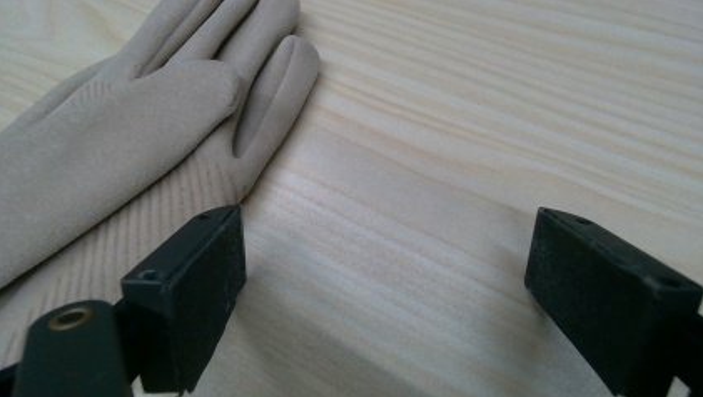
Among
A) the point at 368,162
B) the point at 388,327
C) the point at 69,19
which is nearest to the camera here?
the point at 388,327

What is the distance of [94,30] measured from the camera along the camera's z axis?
0.16 m

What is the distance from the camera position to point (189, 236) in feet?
0.24

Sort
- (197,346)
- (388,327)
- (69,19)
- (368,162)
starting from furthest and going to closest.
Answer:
(69,19), (368,162), (388,327), (197,346)

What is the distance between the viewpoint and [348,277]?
10.7 centimetres

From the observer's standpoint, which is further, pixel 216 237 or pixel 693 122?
pixel 693 122

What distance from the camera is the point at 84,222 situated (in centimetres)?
9.7

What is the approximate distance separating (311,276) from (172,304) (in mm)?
52

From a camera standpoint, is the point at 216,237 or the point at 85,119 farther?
the point at 85,119

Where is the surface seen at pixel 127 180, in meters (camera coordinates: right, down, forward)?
(-0.068, -0.005, 0.109)

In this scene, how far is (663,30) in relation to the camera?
6.06 inches

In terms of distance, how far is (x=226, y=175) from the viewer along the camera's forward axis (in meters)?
0.12

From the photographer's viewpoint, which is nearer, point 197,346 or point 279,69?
point 197,346

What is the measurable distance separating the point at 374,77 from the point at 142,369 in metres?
0.12

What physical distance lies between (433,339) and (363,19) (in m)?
0.14

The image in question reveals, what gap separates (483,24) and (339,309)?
0.453 feet

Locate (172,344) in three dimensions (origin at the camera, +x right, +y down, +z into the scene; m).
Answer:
(-0.030, 0.024, 0.060)

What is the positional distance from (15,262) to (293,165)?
8.2 centimetres

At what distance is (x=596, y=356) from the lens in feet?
0.23

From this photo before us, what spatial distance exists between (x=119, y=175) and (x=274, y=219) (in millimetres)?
48

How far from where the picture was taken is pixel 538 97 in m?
0.14

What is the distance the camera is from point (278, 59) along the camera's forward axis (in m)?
0.14

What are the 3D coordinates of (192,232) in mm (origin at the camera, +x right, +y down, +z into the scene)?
(-32, 7, 73)
